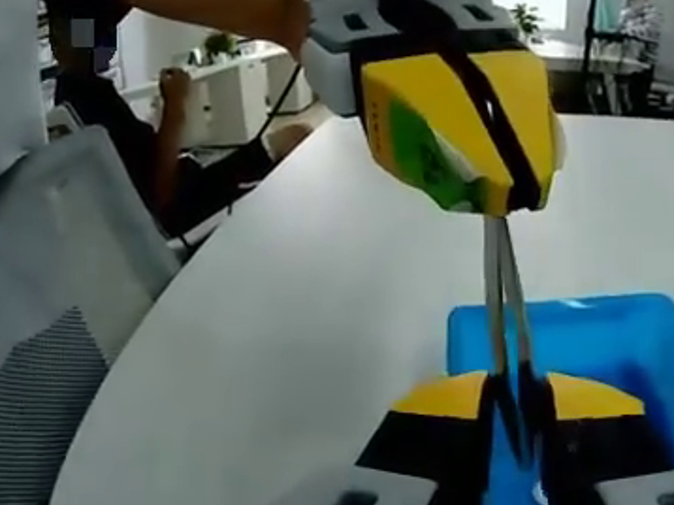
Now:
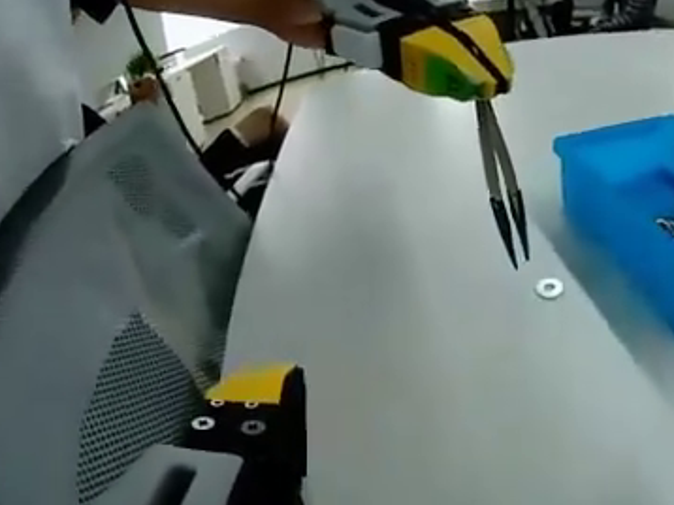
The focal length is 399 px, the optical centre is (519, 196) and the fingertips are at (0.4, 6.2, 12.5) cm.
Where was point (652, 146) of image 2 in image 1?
[626, 331]
